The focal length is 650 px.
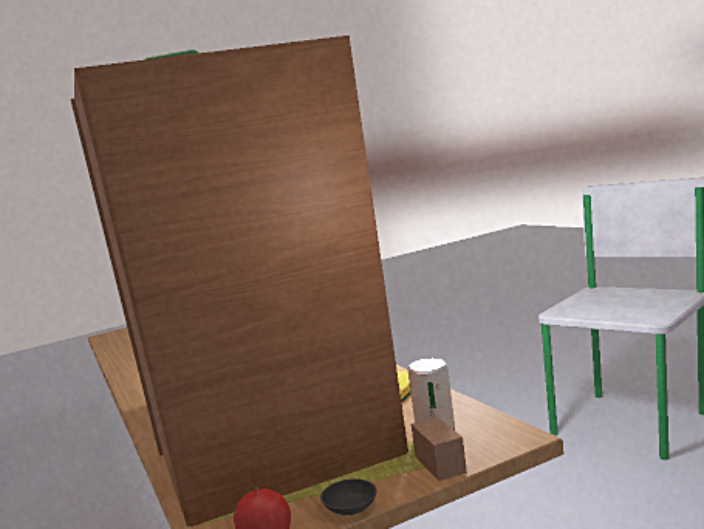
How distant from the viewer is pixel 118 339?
81.78 inches

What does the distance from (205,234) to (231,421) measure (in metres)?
0.269

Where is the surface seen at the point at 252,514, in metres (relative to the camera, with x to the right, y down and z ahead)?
(-0.127, 0.320, 0.801)

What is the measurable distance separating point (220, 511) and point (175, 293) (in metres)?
0.330

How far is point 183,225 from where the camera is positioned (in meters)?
0.851

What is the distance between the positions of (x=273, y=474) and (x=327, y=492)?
8.9 cm

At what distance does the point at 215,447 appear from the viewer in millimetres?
900

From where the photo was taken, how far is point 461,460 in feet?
3.078

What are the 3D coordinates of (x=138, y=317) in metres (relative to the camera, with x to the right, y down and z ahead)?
(-0.284, 0.071, 0.843)

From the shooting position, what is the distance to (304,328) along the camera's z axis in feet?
3.065

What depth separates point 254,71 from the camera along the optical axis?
2.850 ft

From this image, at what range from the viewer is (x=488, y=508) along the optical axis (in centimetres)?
198.6

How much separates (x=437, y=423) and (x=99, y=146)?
0.620m

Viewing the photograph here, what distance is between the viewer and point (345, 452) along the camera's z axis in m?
0.983

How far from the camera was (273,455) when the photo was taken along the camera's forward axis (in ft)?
3.070

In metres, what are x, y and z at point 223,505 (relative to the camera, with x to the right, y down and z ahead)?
(-0.188, 0.352, 0.913)
